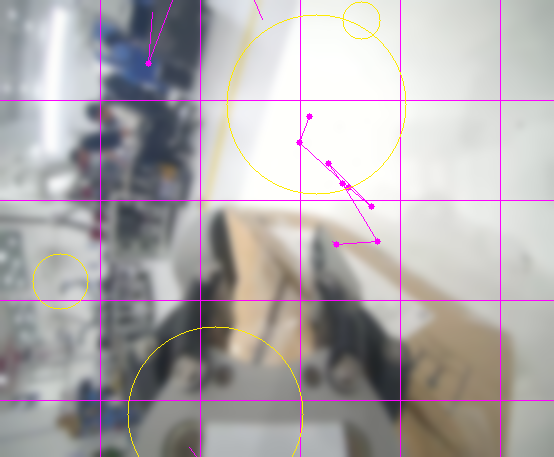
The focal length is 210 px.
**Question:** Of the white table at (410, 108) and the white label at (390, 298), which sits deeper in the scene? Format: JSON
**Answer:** {"result": "white table"}

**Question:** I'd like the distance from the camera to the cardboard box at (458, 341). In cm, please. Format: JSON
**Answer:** {"result_cm": 13}

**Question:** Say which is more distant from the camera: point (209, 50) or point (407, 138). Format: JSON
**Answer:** {"result": "point (209, 50)"}

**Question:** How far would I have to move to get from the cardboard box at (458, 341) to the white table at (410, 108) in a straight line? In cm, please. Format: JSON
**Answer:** {"result_cm": 23}

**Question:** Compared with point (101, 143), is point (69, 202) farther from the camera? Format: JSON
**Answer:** {"result": true}

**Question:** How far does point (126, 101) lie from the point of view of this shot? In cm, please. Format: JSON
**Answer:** {"result_cm": 220}

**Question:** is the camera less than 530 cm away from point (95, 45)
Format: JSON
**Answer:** {"result": true}

